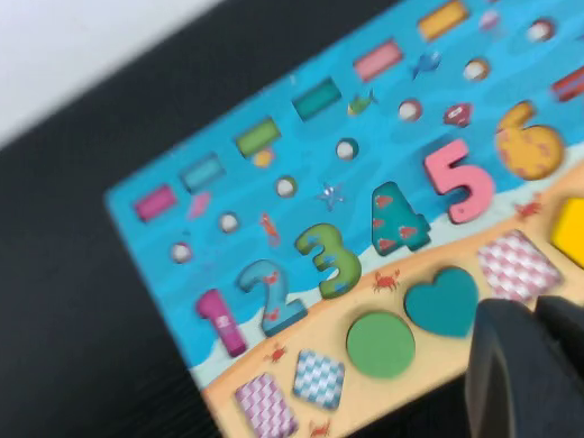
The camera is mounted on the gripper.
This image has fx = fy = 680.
<question>Is the green circle at x=381, y=341 too wide for a 5 centimetres grip? Answer yes or no.</question>
<answer>no</answer>
<question>In the wrist camera's frame, what's the left/right, up/down and forward/back translation from the green circle at x=381, y=341 to the teal heart at x=440, y=308? Give it in centimeters. Count right and up and forward as positive.</question>
<answer>3.0, 1.8, -0.3</answer>
